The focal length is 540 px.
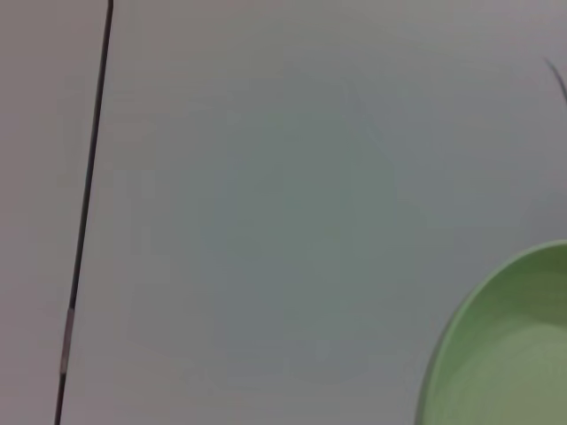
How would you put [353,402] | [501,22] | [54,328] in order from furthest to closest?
1. [501,22]
2. [353,402]
3. [54,328]

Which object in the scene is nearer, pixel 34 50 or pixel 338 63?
pixel 34 50

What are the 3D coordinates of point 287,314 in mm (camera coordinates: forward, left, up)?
(421, -8, -78)

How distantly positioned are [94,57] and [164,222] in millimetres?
132

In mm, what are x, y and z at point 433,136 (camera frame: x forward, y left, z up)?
(461, -133, 67)

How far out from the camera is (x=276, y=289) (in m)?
0.420

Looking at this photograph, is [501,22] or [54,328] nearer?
[54,328]

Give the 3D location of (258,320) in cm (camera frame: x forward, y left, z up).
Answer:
(41.5, 1.5, -8.1)

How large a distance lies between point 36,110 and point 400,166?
0.932ft

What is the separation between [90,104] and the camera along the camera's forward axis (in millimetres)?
397

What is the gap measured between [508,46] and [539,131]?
0.266 feet

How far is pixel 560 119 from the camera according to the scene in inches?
19.43

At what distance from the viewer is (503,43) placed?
0.485m

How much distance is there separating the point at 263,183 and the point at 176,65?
0.112 m

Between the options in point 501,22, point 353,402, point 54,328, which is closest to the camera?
point 54,328

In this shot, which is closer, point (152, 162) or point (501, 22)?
point (152, 162)

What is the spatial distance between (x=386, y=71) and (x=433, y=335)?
223 millimetres

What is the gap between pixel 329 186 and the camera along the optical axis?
435 mm

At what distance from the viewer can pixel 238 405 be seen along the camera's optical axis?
0.408 m

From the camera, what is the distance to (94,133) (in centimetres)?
39.7

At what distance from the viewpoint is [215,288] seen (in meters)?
0.409

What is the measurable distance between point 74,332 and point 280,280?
0.154 m

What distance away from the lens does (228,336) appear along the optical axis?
410 millimetres
